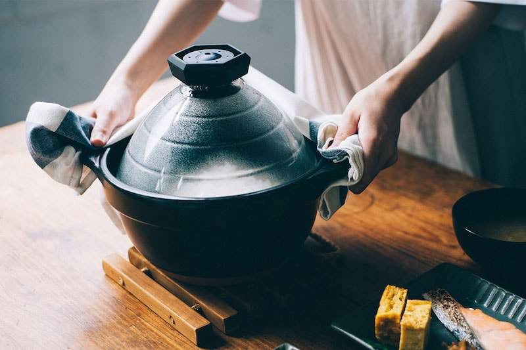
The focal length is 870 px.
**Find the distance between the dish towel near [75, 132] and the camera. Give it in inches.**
38.5 inches

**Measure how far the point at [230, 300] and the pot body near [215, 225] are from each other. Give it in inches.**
5.5 inches

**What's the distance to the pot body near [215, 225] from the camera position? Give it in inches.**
33.8 inches

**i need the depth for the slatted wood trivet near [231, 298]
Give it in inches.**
38.0 inches

